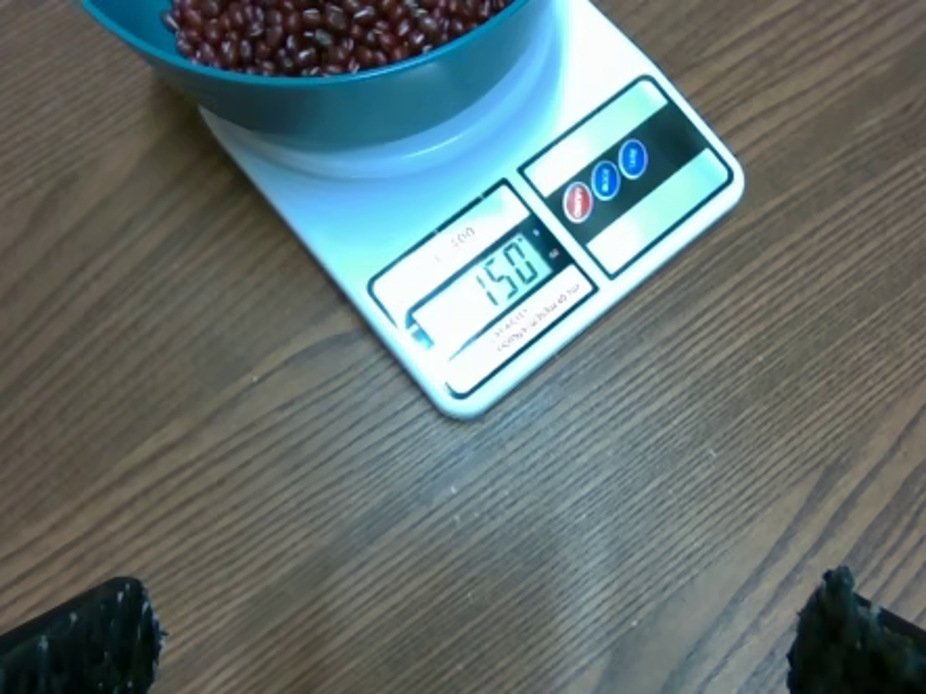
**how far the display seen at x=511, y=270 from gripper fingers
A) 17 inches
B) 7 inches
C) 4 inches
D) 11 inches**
B

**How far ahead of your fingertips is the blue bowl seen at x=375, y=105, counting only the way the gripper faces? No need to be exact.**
5 inches

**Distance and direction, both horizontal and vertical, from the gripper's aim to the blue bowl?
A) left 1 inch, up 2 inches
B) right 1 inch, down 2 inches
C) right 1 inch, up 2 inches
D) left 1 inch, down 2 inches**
A

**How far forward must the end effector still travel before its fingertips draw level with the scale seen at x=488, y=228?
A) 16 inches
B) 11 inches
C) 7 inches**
C

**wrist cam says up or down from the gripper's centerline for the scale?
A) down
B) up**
B

